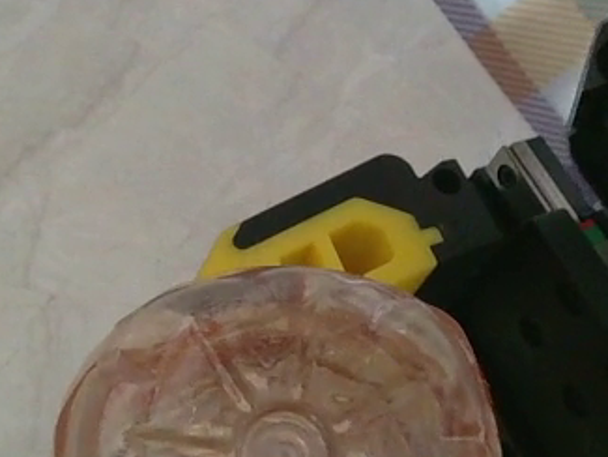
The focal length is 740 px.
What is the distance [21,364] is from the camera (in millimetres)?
414

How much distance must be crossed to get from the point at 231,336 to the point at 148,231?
0.395 meters

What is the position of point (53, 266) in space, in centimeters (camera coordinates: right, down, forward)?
(-15.2, 2.3, 44.2)

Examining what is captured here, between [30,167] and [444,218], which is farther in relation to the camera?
[30,167]

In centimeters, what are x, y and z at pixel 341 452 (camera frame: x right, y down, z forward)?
(0.5, 2.8, 9.2)

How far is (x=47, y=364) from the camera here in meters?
0.421

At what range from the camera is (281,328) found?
0.099 metres

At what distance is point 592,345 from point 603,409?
0.012 metres

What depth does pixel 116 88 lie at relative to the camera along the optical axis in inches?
20.00

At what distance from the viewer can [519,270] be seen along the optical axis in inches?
5.68

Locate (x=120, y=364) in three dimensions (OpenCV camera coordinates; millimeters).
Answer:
(-24, 18, 95)

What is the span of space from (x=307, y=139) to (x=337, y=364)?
1.614ft

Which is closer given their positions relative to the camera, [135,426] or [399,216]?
[135,426]

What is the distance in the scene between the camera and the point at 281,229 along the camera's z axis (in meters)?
0.141

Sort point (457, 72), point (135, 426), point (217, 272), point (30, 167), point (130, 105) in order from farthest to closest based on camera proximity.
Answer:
point (457, 72) → point (130, 105) → point (30, 167) → point (217, 272) → point (135, 426)

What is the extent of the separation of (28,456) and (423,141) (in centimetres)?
40.9

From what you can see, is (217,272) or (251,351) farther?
(217,272)

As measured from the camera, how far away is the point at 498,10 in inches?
30.21

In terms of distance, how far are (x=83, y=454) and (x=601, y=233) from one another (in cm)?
10.5

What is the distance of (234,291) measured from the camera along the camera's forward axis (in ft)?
0.334

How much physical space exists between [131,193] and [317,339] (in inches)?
16.00

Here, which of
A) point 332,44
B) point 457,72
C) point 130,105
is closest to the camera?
point 130,105

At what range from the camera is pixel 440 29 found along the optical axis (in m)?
0.715
